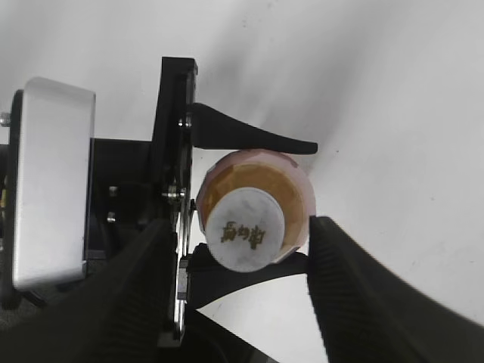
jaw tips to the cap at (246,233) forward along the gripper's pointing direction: 1 cm
